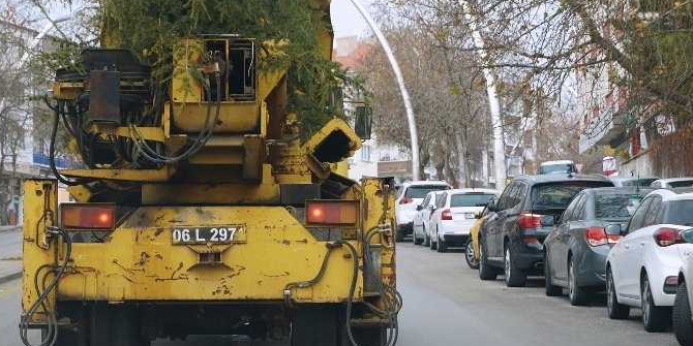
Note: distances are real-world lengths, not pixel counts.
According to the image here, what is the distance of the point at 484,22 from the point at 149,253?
47.1 ft

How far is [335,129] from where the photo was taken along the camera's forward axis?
1059 cm

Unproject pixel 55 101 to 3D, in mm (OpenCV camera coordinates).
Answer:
(-2114, -516, 10557)

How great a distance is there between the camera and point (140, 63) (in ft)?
32.5

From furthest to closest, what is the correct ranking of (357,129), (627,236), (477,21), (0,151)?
(0,151)
(477,21)
(627,236)
(357,129)

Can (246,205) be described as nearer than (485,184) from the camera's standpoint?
Yes

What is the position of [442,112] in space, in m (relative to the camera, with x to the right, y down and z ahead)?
(3.88, -2.48, 59.96)

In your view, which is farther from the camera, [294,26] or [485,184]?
[485,184]

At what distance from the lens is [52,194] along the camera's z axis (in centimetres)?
983

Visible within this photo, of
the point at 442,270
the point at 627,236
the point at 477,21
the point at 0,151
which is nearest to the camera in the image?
the point at 627,236

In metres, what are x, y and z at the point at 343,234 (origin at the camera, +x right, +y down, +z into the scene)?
(-0.02, 0.41, 9.75)

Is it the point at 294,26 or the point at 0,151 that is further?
the point at 0,151

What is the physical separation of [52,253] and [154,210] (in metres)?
0.74

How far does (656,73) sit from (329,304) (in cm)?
1465

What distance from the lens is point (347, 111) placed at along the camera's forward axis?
37.6 ft

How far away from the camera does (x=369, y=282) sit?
9841mm

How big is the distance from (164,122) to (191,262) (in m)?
0.98

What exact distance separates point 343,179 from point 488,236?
1262 centimetres

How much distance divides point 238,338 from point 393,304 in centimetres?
432

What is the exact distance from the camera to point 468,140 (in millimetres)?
64354

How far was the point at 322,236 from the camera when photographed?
969 cm

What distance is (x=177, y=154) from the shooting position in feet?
32.5

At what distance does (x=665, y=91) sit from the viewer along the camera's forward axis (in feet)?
76.1
